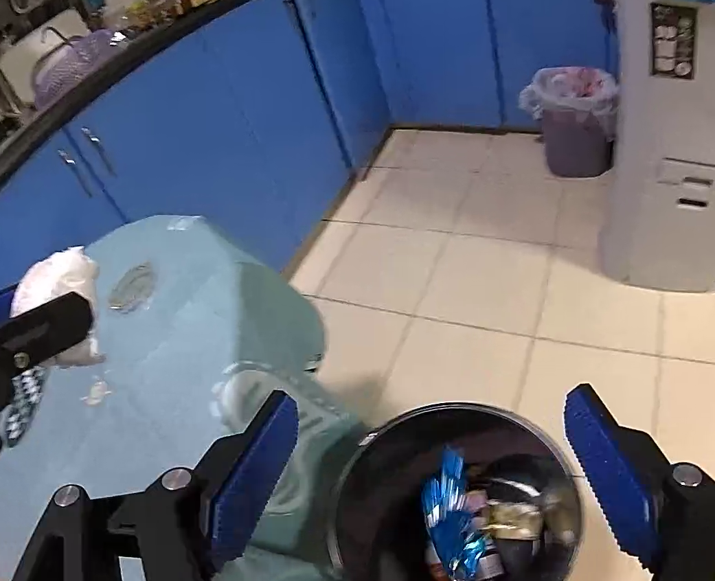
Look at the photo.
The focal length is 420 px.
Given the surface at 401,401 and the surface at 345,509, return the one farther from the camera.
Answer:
the surface at 401,401
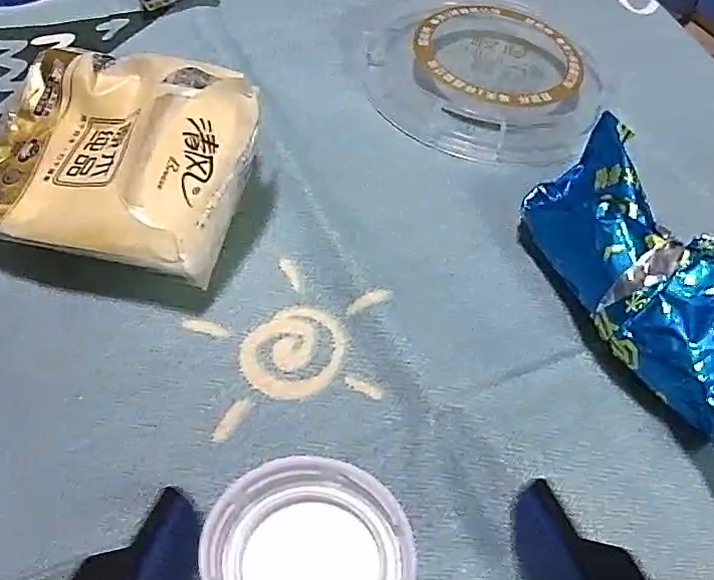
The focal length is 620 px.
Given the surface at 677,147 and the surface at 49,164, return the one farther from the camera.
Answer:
the surface at 677,147
